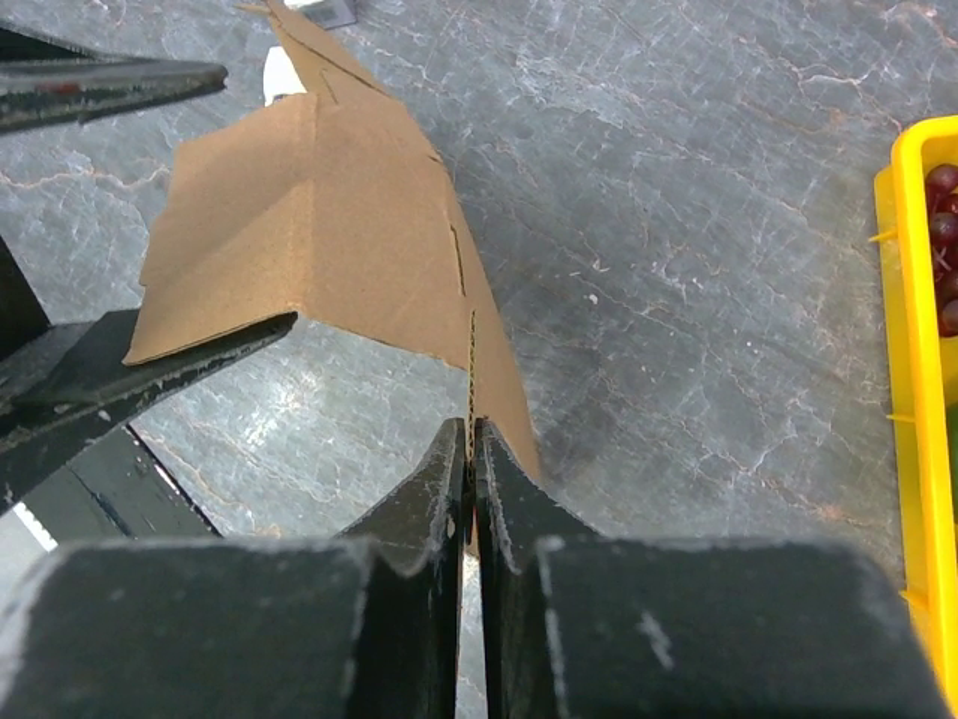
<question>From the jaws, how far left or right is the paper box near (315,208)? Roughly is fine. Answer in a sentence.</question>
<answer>Taken left-right from the claw, the paper box near (315,208) is located 4 centimetres to the left.</answer>
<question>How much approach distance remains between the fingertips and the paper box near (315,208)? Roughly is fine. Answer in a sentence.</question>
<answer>Ignoring sideways offset, the paper box near (315,208) is ahead of the fingertips along the approach axis by 5 centimetres.</answer>
